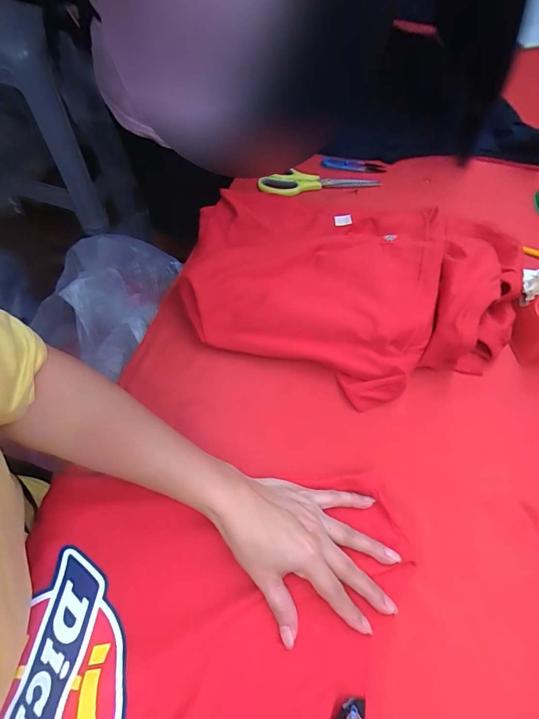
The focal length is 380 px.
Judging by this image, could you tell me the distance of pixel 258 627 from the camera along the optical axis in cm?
31.4

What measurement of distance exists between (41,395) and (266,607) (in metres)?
0.255

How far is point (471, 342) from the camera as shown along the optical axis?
0.392 meters

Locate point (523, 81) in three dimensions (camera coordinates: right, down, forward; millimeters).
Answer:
(464, -508, 692)

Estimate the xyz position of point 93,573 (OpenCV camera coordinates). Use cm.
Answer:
(-15.4, 18.7, 33.2)

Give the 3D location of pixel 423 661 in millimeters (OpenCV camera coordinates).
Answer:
(122, 240, 301)

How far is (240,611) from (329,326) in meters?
0.282

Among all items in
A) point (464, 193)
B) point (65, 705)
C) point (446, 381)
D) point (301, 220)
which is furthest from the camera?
point (464, 193)

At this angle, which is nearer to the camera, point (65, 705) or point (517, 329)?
point (65, 705)

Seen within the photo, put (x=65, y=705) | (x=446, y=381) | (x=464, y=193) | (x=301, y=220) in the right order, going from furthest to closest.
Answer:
(x=464, y=193), (x=301, y=220), (x=446, y=381), (x=65, y=705)

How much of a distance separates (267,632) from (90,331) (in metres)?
0.501

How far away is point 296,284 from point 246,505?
25.5cm

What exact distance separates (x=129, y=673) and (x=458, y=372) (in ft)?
1.381

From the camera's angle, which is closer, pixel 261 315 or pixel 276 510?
pixel 276 510

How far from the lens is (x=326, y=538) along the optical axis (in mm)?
327

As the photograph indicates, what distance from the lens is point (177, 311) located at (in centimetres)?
45.1

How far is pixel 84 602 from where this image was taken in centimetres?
32.4

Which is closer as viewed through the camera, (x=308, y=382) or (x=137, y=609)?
(x=137, y=609)

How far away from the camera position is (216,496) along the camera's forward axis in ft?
1.013

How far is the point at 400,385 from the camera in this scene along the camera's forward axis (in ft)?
1.342

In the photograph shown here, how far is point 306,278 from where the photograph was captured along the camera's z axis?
45.2 cm

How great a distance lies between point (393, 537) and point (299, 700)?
146mm

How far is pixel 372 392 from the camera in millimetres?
407
